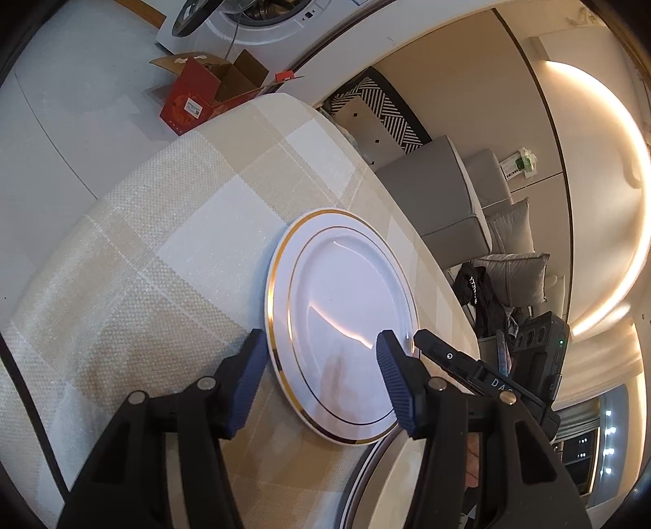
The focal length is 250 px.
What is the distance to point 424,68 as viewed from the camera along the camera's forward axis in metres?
0.860

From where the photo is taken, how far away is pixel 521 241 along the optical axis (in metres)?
1.051

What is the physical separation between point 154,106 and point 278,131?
0.702m

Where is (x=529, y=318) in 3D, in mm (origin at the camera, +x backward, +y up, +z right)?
(-1214, -326, 1384)

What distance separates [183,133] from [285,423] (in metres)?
0.761

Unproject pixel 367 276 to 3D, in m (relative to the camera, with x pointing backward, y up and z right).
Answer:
(-0.212, -0.005, 0.038)

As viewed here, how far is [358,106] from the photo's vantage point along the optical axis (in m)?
1.109

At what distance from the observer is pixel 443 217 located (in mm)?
719

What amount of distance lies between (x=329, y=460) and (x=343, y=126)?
56.45 inches

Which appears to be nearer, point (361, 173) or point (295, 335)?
point (295, 335)

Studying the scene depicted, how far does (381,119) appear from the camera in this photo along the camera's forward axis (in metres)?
1.133

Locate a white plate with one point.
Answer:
(342, 309)

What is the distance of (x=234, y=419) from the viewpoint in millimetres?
66

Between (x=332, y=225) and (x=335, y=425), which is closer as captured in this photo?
(x=335, y=425)

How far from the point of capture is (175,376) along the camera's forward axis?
0.284ft

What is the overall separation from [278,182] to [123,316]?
0.132 metres

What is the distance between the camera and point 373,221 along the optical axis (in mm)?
254

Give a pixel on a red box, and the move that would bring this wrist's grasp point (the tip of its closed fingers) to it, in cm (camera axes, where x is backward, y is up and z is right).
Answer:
[191,98], offset (-34.1, 48.8, -34.6)

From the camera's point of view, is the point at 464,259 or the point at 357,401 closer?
the point at 357,401
